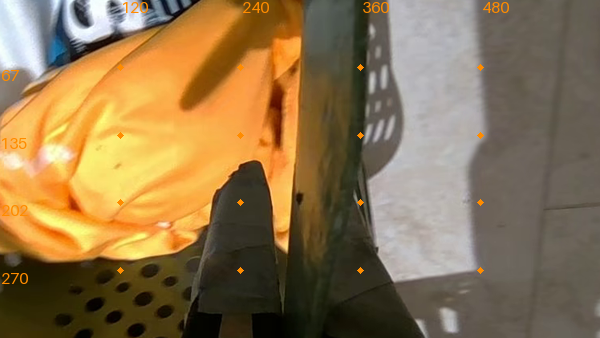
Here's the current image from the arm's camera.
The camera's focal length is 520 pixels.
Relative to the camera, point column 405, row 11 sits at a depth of 36 centimetres.
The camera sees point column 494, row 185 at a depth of 43 centimetres.
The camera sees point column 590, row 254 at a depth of 46 centimetres.
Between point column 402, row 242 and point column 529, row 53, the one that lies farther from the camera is point column 402, row 242.
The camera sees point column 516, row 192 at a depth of 43 centimetres.
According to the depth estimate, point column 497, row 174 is 42 centimetres from the camera.
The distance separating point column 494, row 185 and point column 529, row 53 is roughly 10 centimetres.
